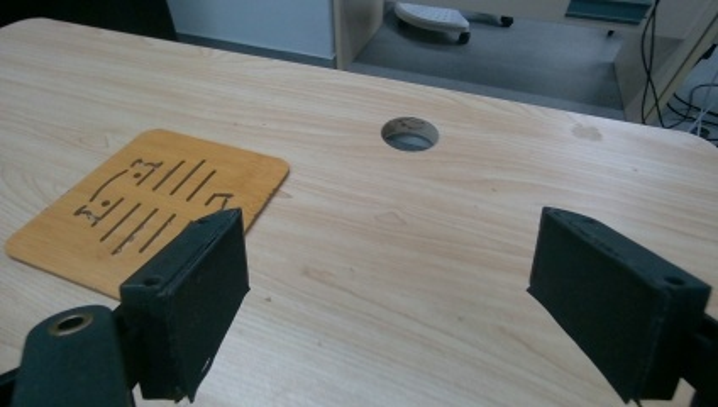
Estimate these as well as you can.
The depth of the spot at <122, 104> is 350 mm.
The depth of the spot at <469, 182> exceeds that of the spot at <410, 314> by 73 mm.
The spot at <383, 122> lies at a distance from the spot at <107, 117> of about 252 mm.
